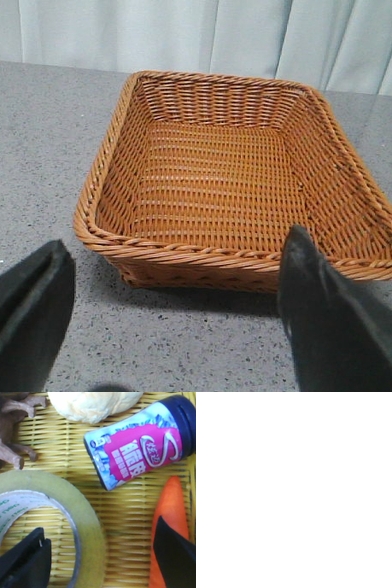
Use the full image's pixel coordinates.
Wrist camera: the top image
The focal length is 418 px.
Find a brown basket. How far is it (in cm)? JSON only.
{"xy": [235, 173], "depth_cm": 46.1}
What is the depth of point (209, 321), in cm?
30.8
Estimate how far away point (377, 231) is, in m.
0.326
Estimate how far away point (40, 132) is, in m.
0.520
